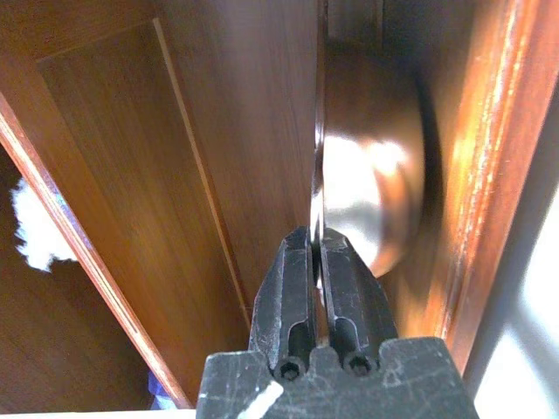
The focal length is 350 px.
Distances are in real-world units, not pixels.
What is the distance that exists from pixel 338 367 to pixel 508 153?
0.280 ft

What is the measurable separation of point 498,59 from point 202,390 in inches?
4.47

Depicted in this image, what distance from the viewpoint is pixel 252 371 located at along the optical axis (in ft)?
0.205

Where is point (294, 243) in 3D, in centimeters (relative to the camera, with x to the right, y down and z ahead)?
(0.5, 0.9, 10.0)

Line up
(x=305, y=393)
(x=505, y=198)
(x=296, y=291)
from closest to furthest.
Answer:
(x=305, y=393)
(x=296, y=291)
(x=505, y=198)

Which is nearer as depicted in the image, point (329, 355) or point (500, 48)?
point (329, 355)

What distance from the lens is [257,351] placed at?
0.214 ft

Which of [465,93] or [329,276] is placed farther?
[465,93]

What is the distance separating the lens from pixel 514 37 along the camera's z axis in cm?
9.0

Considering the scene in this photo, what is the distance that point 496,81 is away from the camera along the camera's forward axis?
9.7 centimetres

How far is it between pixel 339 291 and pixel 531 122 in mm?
75

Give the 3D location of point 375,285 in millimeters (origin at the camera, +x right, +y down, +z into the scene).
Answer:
(24, 18, 83)

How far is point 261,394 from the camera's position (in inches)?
2.31

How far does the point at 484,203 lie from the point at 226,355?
98mm

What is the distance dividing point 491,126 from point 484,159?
1.1cm

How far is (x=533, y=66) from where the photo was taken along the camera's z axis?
0.294 feet

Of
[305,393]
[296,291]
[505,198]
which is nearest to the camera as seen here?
[305,393]

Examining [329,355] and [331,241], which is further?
[331,241]

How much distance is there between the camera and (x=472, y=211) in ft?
0.388

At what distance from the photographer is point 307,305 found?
0.076m

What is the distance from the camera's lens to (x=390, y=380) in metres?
0.059

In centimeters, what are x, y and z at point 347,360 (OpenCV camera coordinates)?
(1.3, 2.9, 6.4)
